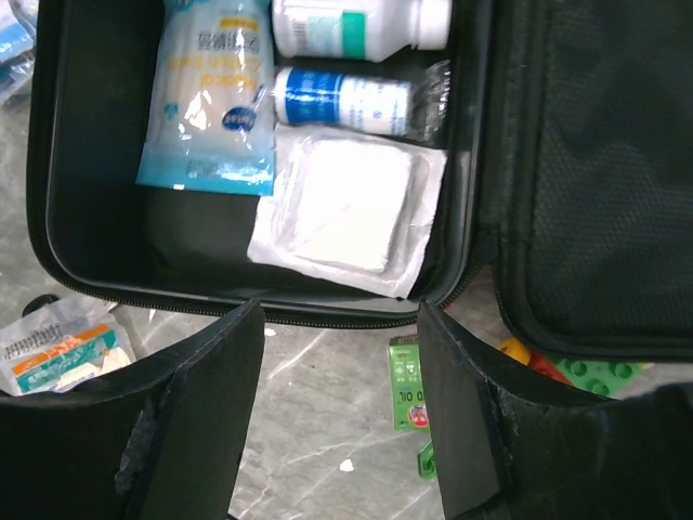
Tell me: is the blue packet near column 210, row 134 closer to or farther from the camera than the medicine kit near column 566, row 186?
farther
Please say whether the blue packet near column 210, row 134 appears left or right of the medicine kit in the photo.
left
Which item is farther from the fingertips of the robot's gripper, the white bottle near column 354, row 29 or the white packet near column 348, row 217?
the white bottle
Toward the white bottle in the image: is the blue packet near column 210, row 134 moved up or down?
up
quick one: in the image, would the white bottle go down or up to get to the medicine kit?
down
